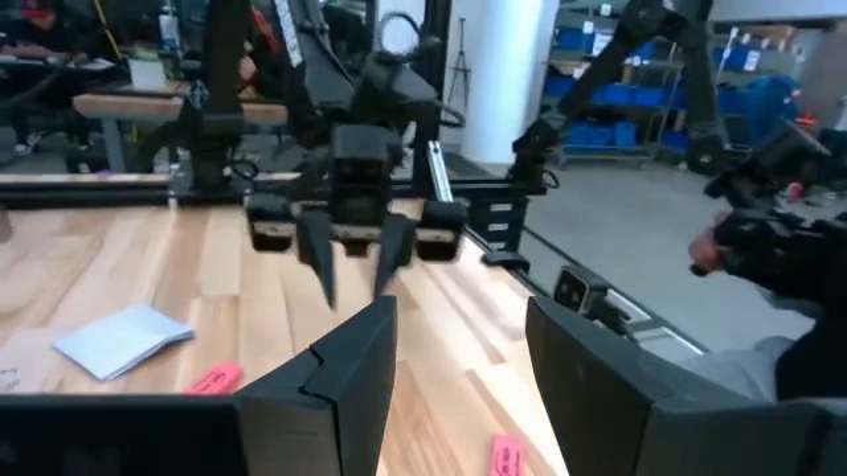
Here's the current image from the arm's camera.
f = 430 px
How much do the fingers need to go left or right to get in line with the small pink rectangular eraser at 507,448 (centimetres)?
Best guess: 4.3 cm to the right.

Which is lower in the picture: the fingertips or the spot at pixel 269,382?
The spot at pixel 269,382 is lower in the picture.

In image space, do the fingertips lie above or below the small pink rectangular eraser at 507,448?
The fingertips appear above the small pink rectangular eraser at 507,448 in the frame.

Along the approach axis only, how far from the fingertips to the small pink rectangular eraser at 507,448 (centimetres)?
Still 12.2 cm.

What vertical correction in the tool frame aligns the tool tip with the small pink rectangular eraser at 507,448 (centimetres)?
Should be 16.9 cm down.

